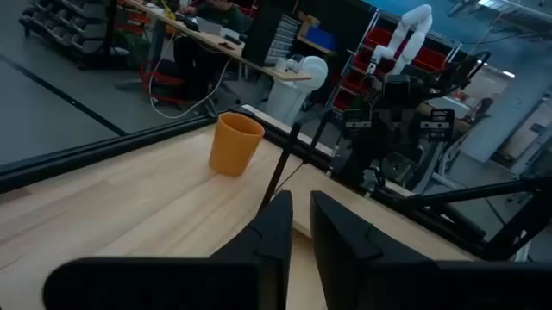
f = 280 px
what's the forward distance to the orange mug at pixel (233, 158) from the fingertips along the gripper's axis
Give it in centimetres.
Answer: 38.3
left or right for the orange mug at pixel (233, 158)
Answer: left
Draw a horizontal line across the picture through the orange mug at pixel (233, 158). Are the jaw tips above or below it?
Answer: below
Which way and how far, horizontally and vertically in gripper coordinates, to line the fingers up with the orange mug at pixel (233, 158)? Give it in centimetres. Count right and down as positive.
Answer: -9.3, 12.0
